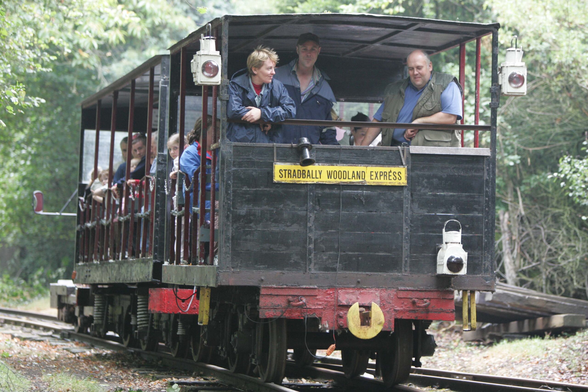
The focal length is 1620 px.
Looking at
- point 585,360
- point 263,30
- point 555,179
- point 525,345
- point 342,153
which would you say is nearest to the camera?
point 342,153

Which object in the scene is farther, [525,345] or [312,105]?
[525,345]

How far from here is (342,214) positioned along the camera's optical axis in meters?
12.6

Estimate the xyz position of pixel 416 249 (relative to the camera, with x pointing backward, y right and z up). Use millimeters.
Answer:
(-12812, 970, -428)

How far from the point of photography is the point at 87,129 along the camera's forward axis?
992 inches

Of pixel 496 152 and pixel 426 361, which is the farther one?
pixel 426 361

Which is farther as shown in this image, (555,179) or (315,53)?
(555,179)

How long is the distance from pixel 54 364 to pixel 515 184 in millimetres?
15264

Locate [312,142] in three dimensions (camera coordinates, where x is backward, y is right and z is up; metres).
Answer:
(-14.61, 0.17, 0.49)

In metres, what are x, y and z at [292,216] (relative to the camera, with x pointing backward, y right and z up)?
(-12.48, -0.02, -0.16)

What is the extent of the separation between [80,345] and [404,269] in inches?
475

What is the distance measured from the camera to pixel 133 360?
20125 millimetres

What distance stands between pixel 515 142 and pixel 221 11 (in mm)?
20996

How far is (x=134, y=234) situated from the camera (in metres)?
19.2

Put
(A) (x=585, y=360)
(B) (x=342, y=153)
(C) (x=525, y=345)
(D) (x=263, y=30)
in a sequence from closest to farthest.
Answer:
(B) (x=342, y=153), (D) (x=263, y=30), (A) (x=585, y=360), (C) (x=525, y=345)

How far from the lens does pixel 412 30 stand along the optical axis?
14.8 metres

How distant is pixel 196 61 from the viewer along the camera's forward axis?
40.3 ft

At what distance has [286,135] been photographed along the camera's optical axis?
46.4ft

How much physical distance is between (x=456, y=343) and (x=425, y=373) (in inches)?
286

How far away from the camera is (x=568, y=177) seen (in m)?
25.0

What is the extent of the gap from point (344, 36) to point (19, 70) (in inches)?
557

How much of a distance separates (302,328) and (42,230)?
3565 centimetres

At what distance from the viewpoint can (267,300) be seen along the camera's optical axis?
12.3m
